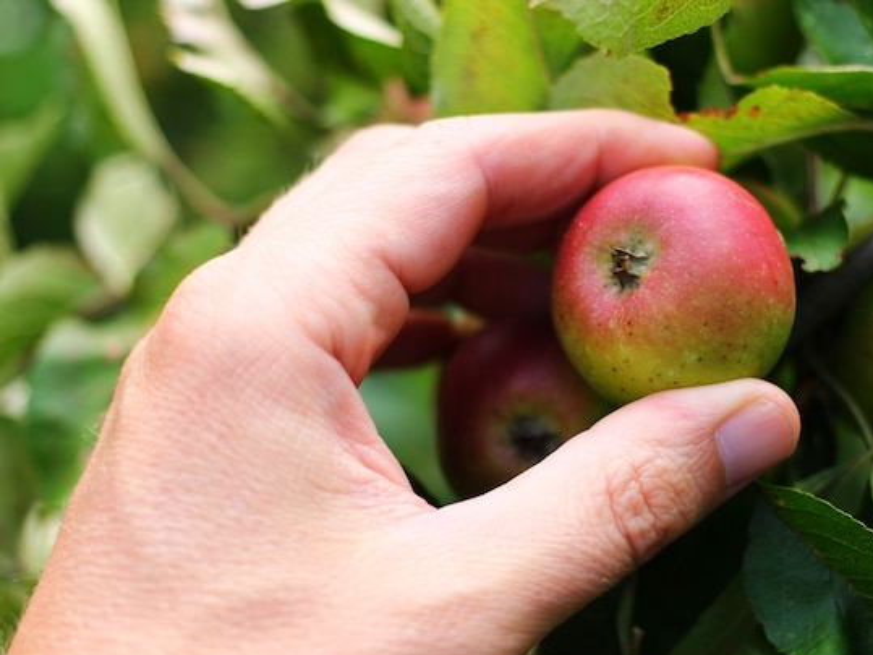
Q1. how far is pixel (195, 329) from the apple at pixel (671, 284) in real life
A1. 8.8 cm

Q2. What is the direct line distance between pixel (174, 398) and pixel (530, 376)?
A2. 7.9 cm

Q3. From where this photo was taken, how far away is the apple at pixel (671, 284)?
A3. 33.7 cm

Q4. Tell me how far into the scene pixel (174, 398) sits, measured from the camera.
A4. 33.1 cm

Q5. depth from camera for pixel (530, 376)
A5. 37.6 cm

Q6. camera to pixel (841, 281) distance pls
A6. 37.3 cm

